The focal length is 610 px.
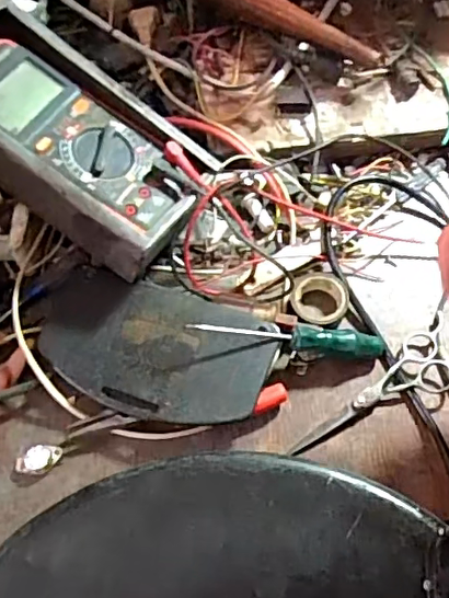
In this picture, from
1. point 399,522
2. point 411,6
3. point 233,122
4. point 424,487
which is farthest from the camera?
point 411,6

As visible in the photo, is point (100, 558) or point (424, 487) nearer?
point (100, 558)

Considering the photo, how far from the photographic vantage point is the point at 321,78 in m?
0.530

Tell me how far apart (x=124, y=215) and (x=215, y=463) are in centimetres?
19.8

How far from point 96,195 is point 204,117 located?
0.423ft

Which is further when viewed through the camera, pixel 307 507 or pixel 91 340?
pixel 91 340

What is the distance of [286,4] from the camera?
20.32 inches

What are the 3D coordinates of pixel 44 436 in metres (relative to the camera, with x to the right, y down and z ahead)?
(-0.128, 0.098, 0.434)

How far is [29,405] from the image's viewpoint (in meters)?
0.447

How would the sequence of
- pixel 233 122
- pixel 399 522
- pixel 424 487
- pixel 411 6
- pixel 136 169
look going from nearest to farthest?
pixel 399 522 < pixel 424 487 < pixel 136 169 < pixel 233 122 < pixel 411 6

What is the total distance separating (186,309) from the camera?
44.4cm

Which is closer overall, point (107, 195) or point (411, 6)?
point (107, 195)

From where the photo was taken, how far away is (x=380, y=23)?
560 mm

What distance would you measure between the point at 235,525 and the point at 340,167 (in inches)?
12.69

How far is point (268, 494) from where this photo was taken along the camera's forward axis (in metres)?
0.309

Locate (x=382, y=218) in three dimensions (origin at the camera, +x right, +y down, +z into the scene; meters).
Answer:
(0.131, -0.066, 0.508)

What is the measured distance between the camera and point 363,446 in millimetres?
425

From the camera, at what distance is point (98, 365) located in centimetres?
43.0

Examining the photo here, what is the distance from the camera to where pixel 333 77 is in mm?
525

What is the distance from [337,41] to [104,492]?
39.6cm

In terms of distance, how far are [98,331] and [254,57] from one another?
0.911 ft

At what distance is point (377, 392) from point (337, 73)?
0.268 metres

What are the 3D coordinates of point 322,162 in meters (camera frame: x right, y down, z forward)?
(0.083, -0.115, 0.527)
